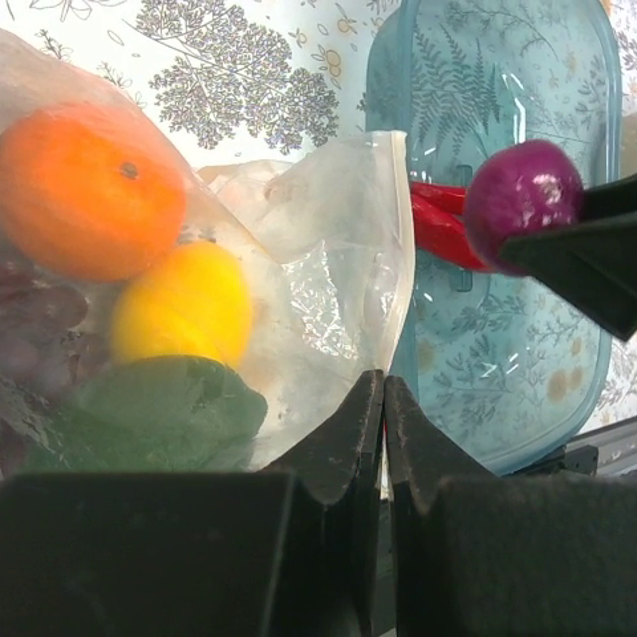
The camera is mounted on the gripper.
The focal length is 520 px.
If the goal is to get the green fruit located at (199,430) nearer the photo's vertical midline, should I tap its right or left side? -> left
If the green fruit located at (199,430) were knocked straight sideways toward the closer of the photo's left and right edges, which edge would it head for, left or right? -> left
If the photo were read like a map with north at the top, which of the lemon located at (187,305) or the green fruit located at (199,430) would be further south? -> the green fruit
